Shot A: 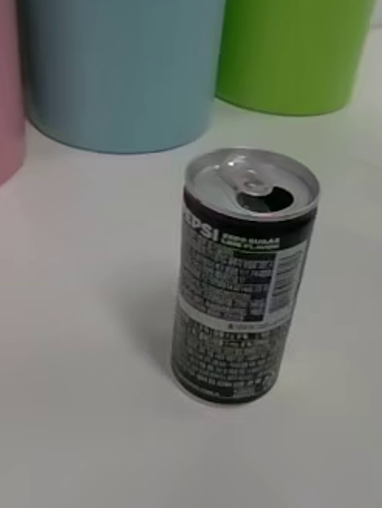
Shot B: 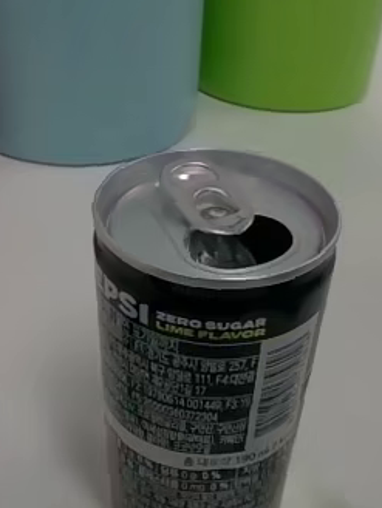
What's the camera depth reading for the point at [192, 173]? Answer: 13.8 centimeters.
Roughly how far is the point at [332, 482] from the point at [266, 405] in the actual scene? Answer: 7.5 centimeters.
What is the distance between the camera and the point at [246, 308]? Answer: 11.0 centimeters.
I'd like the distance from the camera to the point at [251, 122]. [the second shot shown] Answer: 42.0 centimeters.
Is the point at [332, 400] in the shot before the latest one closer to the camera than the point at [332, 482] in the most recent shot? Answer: No.
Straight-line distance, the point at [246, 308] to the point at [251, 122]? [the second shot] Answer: 32.7 centimeters.
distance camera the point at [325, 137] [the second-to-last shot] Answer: 51.4 centimeters.
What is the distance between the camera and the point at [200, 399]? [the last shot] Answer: 12.5 centimeters.
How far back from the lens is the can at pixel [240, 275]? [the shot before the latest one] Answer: 22.5 centimeters.
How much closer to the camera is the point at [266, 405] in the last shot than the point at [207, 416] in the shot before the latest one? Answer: 13.4 centimeters.
